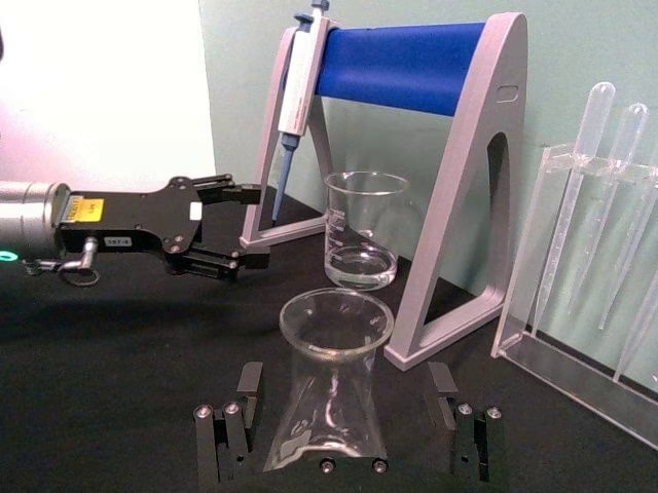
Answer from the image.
<question>Give me the range from the camera to the flask located at 331,395.
A. 2.7cm
B. 15.5cm
C. 8.7cm
D. 4.9cm</question>
<answer>B</answer>
<question>is the camera less than 20cm away from the point at 435,55
A. Yes
B. No</question>
<answer>B</answer>
<question>For this image, is the camera closer to the point at 596,69 or not, when compared with the point at 221,137?
A. No
B. Yes</question>
<answer>B</answer>
<question>The point at 539,463 is less than 10cm from camera, true?
A. No
B. Yes</question>
<answer>A</answer>
<question>In this picture, how far from the camera is the point at 351,143?
A. 102.2cm
B. 32.3cm
C. 57.5cm</question>
<answer>C</answer>
<question>Work out how far the point at 511,350 is from the camera's viewpoint.
A. 35.8cm
B. 19.8cm</question>
<answer>A</answer>
